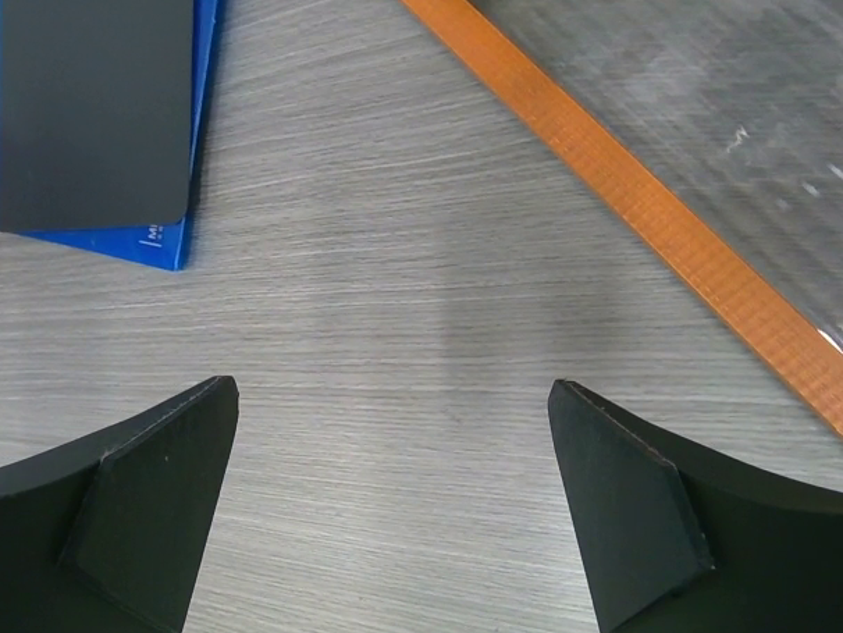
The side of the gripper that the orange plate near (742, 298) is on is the right.
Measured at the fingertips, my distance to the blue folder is 257 millimeters.
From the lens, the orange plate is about 201 millimeters away.
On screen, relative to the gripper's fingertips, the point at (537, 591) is lower.
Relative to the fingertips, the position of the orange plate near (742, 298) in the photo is higher.
